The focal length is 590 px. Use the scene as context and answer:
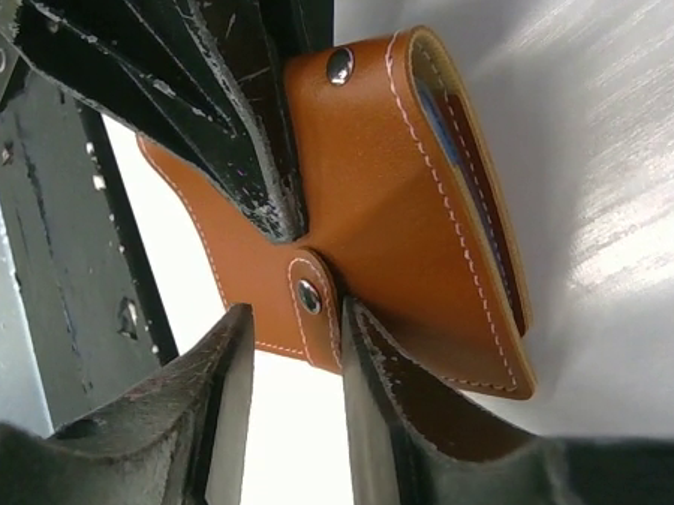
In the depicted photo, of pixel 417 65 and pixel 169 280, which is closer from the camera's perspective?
pixel 417 65

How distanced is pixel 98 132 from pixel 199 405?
0.723 ft

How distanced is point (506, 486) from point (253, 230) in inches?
4.79

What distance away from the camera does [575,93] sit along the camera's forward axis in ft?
0.393

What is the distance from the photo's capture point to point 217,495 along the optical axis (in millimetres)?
82

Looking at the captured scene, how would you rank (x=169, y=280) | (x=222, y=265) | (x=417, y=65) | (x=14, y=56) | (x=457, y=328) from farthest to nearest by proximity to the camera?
1. (x=14, y=56)
2. (x=169, y=280)
3. (x=222, y=265)
4. (x=457, y=328)
5. (x=417, y=65)

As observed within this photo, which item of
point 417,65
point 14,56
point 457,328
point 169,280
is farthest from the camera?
point 14,56

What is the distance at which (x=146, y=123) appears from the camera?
130 millimetres

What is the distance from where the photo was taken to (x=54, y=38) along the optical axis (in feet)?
0.390

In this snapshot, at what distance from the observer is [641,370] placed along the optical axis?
4.54 inches

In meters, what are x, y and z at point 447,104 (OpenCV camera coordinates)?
(0.020, -0.027, 0.107)

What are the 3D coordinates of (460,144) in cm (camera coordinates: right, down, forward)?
(2.3, -2.0, 11.0)

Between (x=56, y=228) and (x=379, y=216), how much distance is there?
23.5cm

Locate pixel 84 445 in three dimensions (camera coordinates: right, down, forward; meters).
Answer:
(-0.027, 0.021, 0.063)

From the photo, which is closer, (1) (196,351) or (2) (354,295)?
(1) (196,351)

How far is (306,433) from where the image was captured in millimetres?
183

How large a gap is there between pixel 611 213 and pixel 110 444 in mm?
99

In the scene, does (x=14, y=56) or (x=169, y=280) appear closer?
(x=169, y=280)

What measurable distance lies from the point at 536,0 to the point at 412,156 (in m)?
0.050

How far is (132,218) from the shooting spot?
0.835ft

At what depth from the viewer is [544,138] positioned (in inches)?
4.92

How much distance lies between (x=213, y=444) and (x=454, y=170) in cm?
6.0

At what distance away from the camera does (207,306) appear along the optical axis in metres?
0.214
